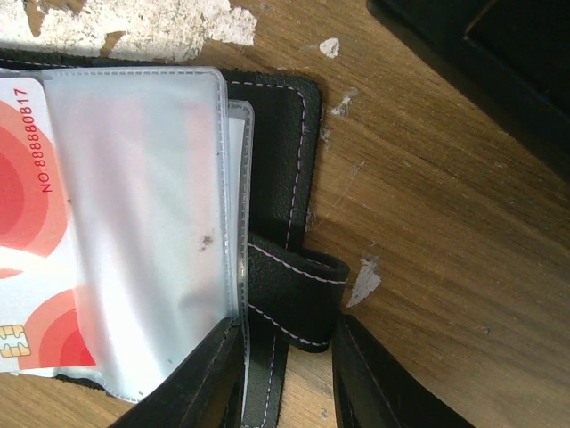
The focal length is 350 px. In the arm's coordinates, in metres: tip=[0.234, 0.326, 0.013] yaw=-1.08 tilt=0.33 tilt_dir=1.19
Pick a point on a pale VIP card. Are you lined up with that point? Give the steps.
Pale VIP card: pixel (40, 336)
Where the gripper would land: (288, 335)
Error right in the picture ≈ -0.075 m
Error up in the picture ≈ -0.005 m
Picture right, in the arm's axes = (cos(yaw), sin(yaw)) = (cos(-1.08), sin(-1.08)) = (0.471, -0.882)
Picture up, in the arm's axes = (-sin(yaw), cos(yaw)) = (0.882, 0.471)
Move = error right · picture right + error up · picture up = -0.075 · (0.471, -0.882) + (-0.005) · (0.882, 0.471) = (-0.040, 0.064) m
New position = tip + move = (0.234, 0.326) + (-0.040, 0.064) = (0.194, 0.390) m
Length of the move = √((-0.040)² + 0.064²) = 0.075 m
Lined up (within 0.02 m)? 0.075 ≥ 0.02, so no
